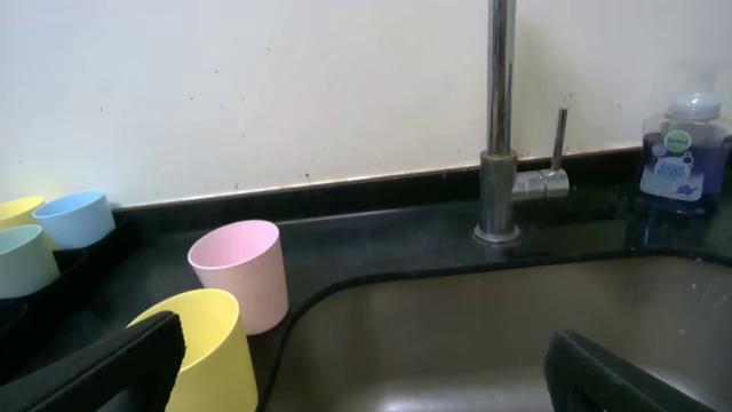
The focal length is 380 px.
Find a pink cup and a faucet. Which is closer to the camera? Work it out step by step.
Pink cup: pixel (238, 272), depth ~ 29.5 cm
Faucet: pixel (498, 127), depth ~ 37.3 cm
Compare the depths: 29.5 < 37.3
Closer: pink cup
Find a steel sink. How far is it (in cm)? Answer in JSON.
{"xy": [480, 345], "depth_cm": 30.6}
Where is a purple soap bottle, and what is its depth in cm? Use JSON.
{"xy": [685, 150], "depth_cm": 39.0}
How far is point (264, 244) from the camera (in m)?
0.349
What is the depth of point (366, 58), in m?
0.444
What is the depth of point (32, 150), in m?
0.503
